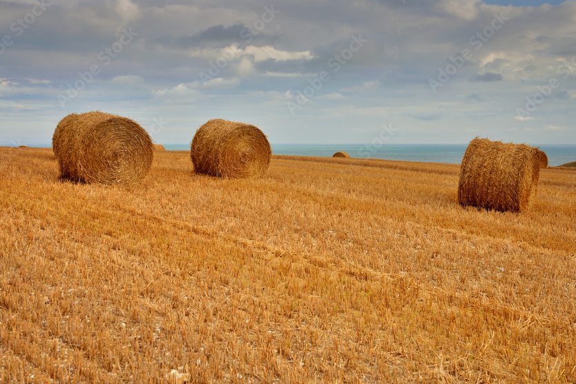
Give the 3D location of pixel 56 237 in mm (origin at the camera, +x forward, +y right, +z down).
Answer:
(6991, -3896, 769)

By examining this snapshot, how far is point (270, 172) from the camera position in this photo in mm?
19333

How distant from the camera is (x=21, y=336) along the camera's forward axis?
13.0 ft

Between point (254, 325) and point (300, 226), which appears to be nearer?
point (254, 325)

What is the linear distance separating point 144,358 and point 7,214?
19.7 ft

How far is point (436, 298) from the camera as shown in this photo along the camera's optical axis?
5599 millimetres

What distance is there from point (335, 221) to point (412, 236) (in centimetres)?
169

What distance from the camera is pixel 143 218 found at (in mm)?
8714

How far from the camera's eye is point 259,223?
353 inches

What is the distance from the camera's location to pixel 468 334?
181 inches

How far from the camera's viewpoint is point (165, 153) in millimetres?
30792

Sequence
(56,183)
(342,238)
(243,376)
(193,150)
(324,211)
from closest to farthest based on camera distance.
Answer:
(243,376) < (342,238) < (324,211) < (56,183) < (193,150)

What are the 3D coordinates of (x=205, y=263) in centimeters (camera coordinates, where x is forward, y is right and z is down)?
(631, -125, 107)

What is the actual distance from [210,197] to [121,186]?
3473mm

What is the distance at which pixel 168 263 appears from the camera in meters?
6.24

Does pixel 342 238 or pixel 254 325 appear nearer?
pixel 254 325

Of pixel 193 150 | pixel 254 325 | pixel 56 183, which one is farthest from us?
pixel 193 150

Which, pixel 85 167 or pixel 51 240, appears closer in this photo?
pixel 51 240

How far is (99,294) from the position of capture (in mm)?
5054

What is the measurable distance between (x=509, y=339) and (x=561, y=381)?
27.4 inches

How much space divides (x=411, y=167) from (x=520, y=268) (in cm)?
2196

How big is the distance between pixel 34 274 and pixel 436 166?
96.4ft

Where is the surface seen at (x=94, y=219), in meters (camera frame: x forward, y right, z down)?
(8.30, -3.88, 0.55)
